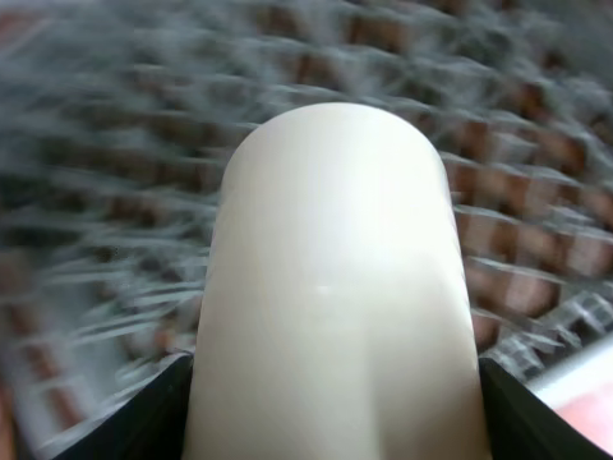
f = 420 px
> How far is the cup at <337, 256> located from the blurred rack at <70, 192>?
40.0 cm
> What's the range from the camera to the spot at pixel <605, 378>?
27.6 cm
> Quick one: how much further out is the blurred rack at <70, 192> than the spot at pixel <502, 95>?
9.4 cm
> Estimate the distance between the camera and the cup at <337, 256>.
8.5 cm
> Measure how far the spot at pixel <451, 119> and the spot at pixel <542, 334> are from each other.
18.1 cm
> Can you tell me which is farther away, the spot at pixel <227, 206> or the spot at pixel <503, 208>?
The spot at pixel <503, 208>
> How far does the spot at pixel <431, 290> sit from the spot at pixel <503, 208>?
26.5 cm
